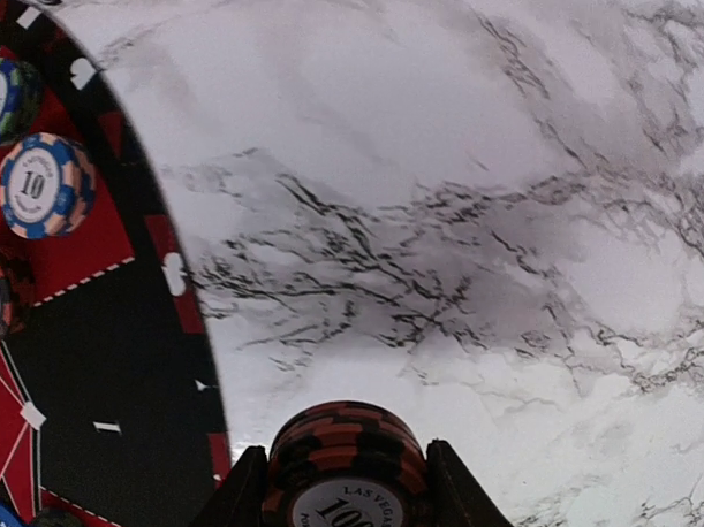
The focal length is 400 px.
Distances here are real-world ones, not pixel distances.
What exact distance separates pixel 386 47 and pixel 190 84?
75mm

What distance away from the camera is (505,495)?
0.152 meters

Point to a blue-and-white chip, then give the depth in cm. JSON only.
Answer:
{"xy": [46, 185], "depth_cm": 11.2}

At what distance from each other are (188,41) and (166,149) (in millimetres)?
45

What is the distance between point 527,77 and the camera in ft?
0.455

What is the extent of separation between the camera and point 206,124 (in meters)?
0.133

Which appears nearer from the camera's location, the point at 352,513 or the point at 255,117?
the point at 352,513

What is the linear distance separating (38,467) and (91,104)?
0.175m

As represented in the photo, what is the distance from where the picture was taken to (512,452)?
0.150m

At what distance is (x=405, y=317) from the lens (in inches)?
5.62

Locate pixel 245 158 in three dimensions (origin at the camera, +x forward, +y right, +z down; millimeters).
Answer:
(135, -38, -38)

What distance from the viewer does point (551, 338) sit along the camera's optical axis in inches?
5.79

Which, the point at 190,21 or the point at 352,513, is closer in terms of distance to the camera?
the point at 352,513

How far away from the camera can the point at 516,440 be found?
5.90 inches

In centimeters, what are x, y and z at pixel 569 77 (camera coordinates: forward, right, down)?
(14.0, 9.3, -7.9)

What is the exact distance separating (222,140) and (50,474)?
181mm

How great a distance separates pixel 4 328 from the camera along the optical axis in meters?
0.115

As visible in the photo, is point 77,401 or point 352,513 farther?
point 77,401
